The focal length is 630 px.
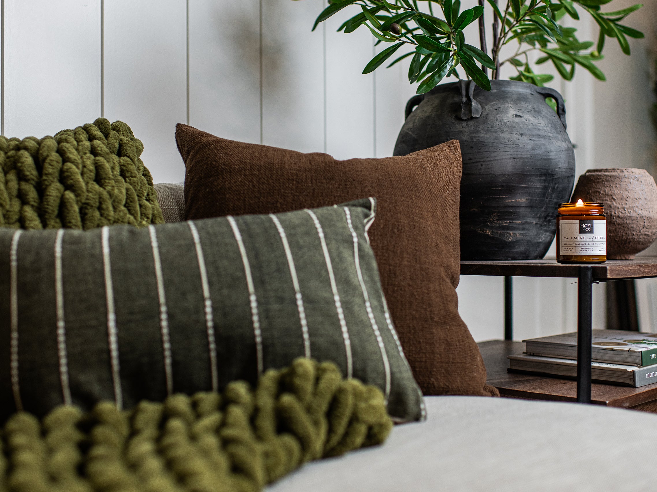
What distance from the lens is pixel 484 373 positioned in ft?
2.97

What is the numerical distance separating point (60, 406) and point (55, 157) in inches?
13.6

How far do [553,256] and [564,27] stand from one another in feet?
2.53

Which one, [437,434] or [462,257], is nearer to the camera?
[437,434]

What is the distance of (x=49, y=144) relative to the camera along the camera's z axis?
0.80 meters

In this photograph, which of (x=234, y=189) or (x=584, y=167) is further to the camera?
(x=584, y=167)

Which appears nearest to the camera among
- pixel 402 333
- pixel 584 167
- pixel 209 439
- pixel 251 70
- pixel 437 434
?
pixel 209 439

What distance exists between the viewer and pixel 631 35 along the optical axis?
1371 millimetres

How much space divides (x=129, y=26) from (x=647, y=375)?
1.16 metres

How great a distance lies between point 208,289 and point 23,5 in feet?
2.55

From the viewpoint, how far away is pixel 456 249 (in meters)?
0.96

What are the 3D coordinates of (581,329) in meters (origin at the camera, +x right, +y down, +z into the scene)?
(0.39, 0.13, 0.96)

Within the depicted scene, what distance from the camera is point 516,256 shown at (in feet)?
4.09

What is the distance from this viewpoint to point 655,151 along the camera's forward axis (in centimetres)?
267

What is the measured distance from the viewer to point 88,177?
81cm

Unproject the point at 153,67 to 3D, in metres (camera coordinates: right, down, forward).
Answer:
(-0.35, -0.36, 1.27)

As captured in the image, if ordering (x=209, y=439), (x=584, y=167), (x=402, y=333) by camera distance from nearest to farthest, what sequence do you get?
(x=209, y=439), (x=402, y=333), (x=584, y=167)

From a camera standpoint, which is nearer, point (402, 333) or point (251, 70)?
point (402, 333)

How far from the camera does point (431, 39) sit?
3.87 feet

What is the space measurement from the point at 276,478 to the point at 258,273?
0.69 ft

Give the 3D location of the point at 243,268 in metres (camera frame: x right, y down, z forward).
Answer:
(-0.09, 0.02, 0.66)

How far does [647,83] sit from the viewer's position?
8.64ft

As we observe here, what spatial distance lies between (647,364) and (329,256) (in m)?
0.71
